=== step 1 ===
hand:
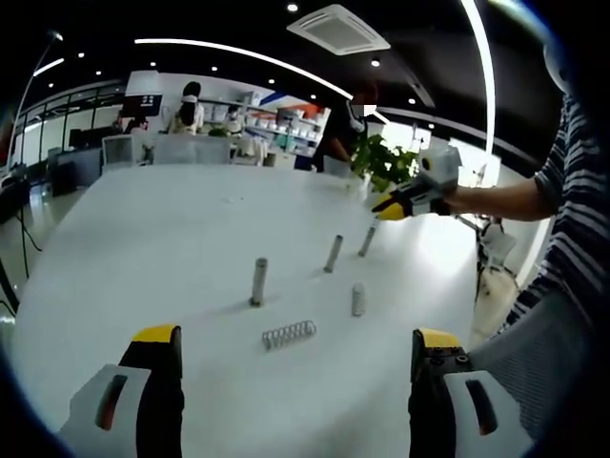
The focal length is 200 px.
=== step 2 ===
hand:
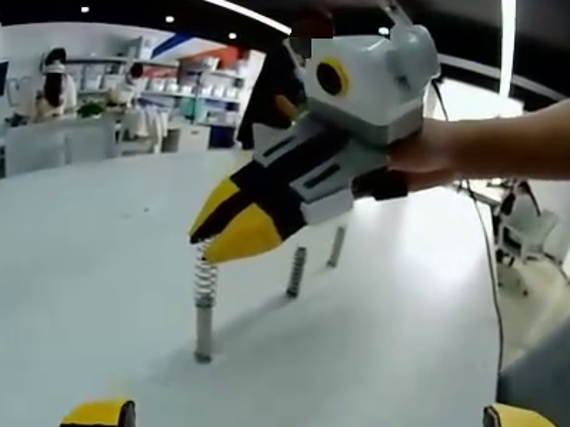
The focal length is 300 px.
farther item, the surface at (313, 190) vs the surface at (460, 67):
The surface at (460, 67).
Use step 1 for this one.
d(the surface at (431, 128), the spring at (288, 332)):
234.9 inches.
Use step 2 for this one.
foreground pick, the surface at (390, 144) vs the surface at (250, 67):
The surface at (390, 144).
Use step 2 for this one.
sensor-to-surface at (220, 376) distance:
8.1 inches.
